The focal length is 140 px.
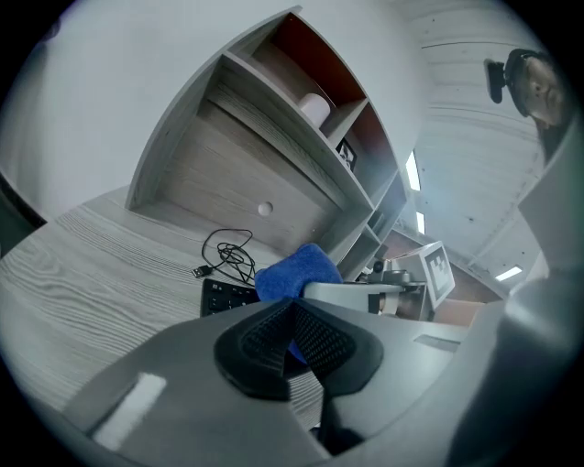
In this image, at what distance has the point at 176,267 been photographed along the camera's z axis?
16.3cm

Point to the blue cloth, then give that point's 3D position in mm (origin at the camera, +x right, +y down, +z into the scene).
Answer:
(297, 270), at (6, 40, 146)

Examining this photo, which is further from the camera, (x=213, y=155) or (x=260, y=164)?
(x=260, y=164)

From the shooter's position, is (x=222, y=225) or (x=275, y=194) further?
(x=275, y=194)

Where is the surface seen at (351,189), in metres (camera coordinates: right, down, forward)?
(0.206, -0.154, 0.443)

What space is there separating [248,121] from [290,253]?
0.477 m

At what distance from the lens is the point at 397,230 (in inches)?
189.12

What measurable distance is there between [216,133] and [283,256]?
0.432m

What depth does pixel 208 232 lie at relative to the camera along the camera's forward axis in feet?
1.024

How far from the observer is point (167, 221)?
0.231 meters

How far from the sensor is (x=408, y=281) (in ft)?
0.417

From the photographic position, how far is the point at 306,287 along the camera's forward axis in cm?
13.5

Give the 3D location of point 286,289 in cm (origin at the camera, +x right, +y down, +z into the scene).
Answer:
(-0.5, 5.5, 12.9)

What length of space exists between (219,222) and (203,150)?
0.678 ft

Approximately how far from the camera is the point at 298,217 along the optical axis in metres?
0.517

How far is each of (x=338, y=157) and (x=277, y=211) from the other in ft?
0.849

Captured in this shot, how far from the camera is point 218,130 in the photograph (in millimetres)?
278

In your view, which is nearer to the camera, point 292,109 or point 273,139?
point 292,109
